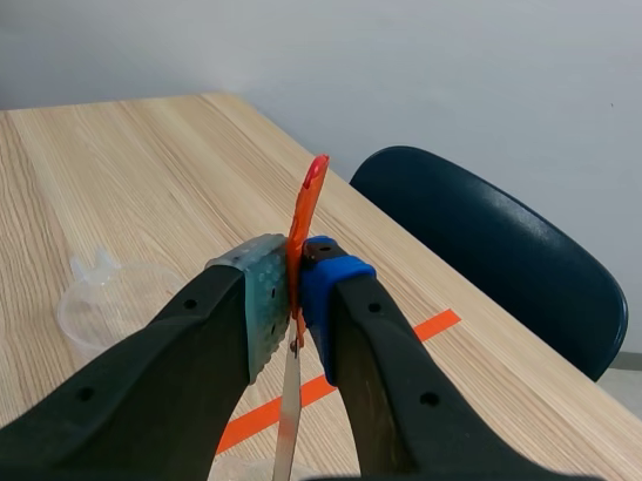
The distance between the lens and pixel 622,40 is 82.7cm.
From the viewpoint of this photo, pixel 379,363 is 7.3cm away.
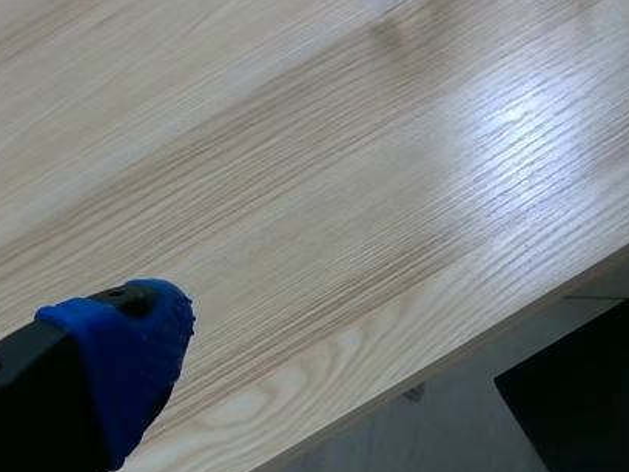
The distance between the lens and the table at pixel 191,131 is 37.6cm.
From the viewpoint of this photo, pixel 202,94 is 38.7cm away.
